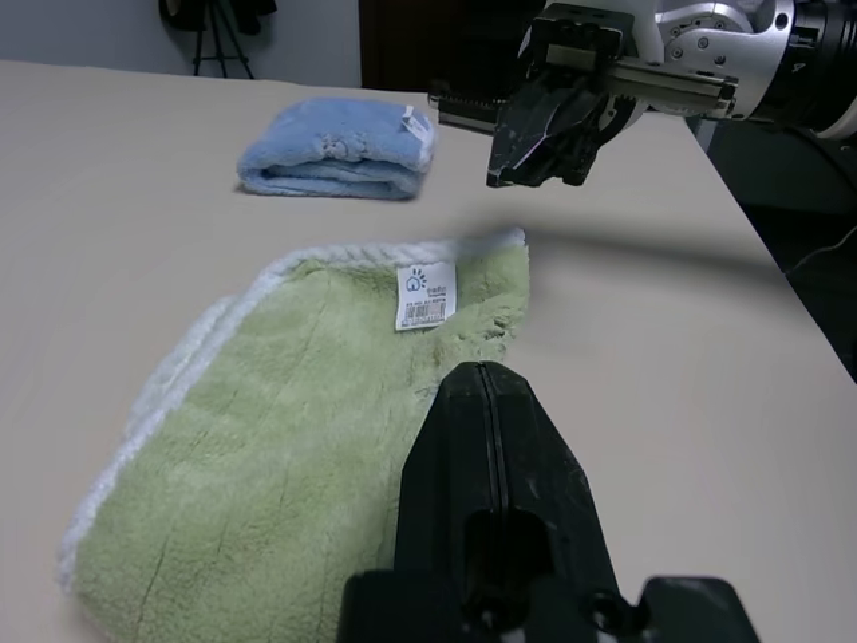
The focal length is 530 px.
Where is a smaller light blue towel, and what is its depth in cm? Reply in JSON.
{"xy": [326, 146], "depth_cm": 44.0}
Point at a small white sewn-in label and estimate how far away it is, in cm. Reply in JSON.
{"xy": [426, 287], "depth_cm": 23.5}
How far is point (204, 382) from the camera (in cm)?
20.7
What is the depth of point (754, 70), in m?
0.275
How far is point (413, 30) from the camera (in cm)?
151.0
